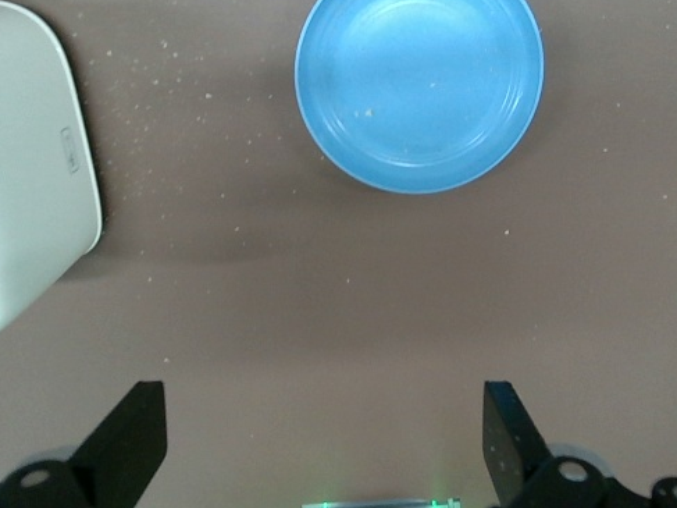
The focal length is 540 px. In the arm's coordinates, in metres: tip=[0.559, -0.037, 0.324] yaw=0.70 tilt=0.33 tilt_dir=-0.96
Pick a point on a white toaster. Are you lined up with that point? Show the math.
White toaster: pixel (4, 196)
Where the gripper would land: (359, 107)
Offset right in the picture ≈ -0.238 m
Offset up in the picture ≈ -0.025 m
Picture right, in the arm's axes = (cos(yaw), sin(yaw)) = (cos(0.70), sin(0.70)) = (0.765, 0.644)
Picture up, in the arm's axes = (-sin(yaw), cos(yaw)) = (-0.644, 0.765)
Move = offset right · picture right + offset up · picture up = -0.238 · (0.765, 0.644) + (-0.025) · (-0.644, 0.765) = (-0.166, -0.172) m
Target = tip + move = (0.559, -0.037) + (-0.166, -0.172) = (0.393, -0.209) m
Distance to move = √((-0.166)² + (-0.172)²) = 0.239 m
Lined up (within 0.02 m)? 0.239 ≥ 0.02, so no
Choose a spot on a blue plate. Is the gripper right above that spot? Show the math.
Blue plate: pixel (419, 64)
Where the gripper would land: (359, 107)
Offset right in the picture ≈ 0.049 m
Offset up in the picture ≈ 0.035 m
Picture right, in the arm's axes = (cos(yaw), sin(yaw)) = (cos(0.70), sin(0.70)) = (0.765, 0.644)
Picture up, in the arm's axes = (-sin(yaw), cos(yaw)) = (-0.644, 0.765)
Move = offset right · picture right + offset up · picture up = 0.049 · (0.765, 0.644) + 0.035 · (-0.644, 0.765) = (0.015, 0.058) m
Target = tip + move = (0.559, -0.037) + (0.015, 0.058) = (0.574, 0.021) m
Distance to move = √(0.015² + 0.058²) = 0.060 m
Lined up (within 0.02 m)? 0.060 ≥ 0.02, so no
